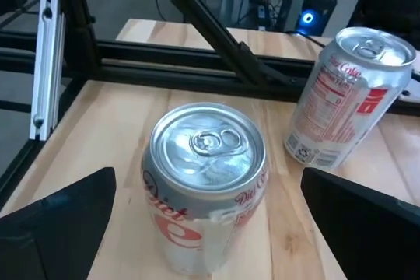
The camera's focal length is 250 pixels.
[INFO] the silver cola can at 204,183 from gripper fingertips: 0.006 m.
